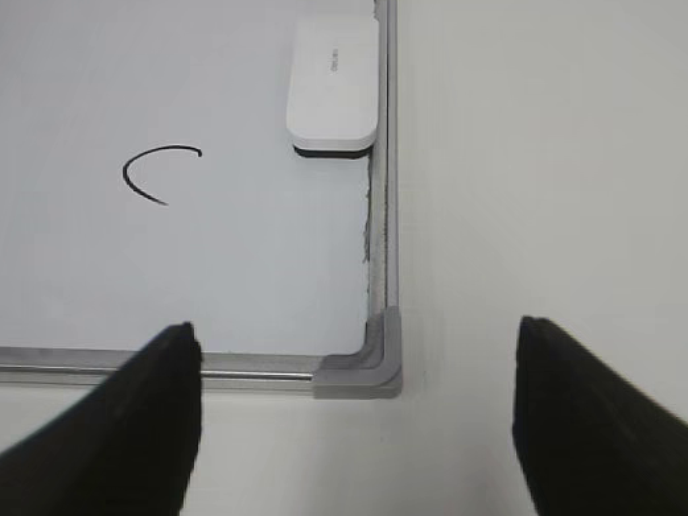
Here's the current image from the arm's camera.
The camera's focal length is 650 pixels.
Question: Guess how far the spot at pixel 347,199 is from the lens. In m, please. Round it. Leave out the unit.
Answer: 0.42

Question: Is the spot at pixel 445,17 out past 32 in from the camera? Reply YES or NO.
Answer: NO

